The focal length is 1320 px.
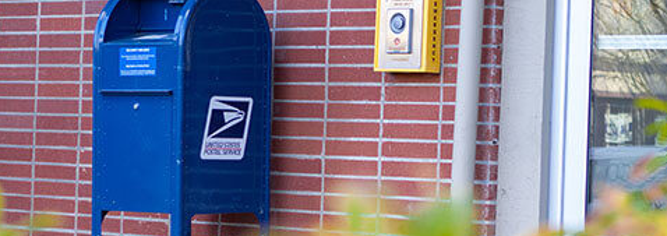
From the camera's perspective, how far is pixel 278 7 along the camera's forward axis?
18.2 feet

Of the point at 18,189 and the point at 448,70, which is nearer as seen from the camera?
the point at 448,70

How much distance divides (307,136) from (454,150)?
0.68m

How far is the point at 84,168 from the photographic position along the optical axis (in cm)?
598

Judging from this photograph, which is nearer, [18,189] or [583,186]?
[583,186]

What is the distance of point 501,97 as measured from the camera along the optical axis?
5159 millimetres

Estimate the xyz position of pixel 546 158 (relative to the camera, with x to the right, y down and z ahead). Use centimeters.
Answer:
(83, 16, 515)

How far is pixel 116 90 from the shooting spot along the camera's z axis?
16.9 ft

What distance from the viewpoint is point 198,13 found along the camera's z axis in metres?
5.03

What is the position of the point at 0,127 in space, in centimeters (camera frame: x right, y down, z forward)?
(-157, 5, 625)

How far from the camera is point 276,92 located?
18.2ft

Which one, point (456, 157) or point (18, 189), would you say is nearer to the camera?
point (456, 157)

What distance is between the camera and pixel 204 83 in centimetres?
507

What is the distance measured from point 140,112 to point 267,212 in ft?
2.36

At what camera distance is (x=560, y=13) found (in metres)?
5.13

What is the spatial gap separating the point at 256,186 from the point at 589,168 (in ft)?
4.41

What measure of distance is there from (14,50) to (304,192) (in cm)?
167

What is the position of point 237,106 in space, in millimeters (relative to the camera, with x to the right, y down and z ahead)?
(-379, -44, 5256)

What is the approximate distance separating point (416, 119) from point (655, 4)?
1012mm

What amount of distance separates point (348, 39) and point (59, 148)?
1.55 meters

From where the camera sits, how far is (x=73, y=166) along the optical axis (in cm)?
603
